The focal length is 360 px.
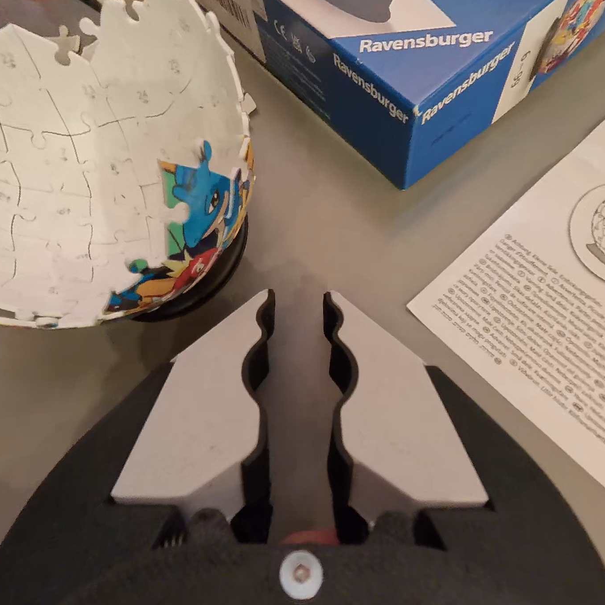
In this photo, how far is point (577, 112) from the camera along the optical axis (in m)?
0.17

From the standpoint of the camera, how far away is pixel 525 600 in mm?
48

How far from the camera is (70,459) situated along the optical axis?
67 millimetres

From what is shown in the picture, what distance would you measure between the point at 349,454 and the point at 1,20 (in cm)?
37.0

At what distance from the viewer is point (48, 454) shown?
15.8cm

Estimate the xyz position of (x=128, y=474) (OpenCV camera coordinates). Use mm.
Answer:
(-33, 33, 64)

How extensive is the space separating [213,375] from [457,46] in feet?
0.46

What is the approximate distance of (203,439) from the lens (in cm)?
7.2

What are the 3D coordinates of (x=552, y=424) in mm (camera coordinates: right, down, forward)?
(96, 48, 134)

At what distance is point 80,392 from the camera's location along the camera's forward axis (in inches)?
6.54

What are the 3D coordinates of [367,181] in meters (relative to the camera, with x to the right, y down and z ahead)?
(0.031, -0.057, 0.180)

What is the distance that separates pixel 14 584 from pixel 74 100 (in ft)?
0.60

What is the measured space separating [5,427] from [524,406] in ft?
0.76

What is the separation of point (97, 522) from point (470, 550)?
2.39 inches

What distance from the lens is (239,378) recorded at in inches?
3.46

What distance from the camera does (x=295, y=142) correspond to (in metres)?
0.19

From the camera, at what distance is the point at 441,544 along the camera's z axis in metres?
0.06
